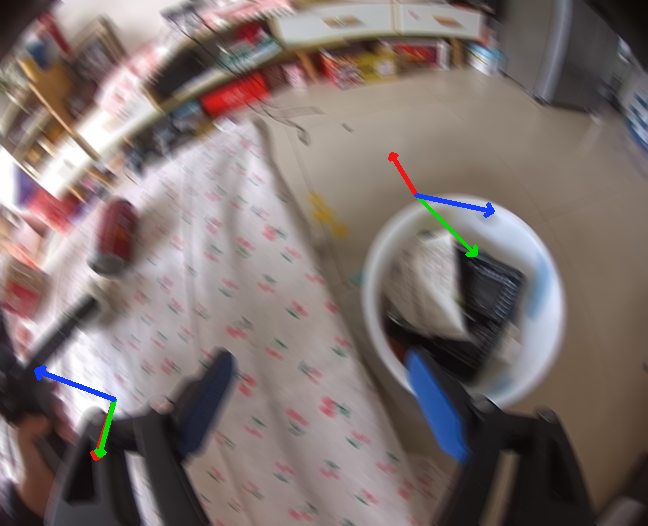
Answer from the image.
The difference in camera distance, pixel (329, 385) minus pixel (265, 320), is -3 centimetres.
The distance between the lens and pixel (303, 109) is 84 centimetres.
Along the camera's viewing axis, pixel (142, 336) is 20 centimetres out.
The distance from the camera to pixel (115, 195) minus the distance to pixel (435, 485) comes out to 69 centimetres.
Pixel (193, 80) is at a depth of 75 centimetres.
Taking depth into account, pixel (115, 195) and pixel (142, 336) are 114 centimetres apart.
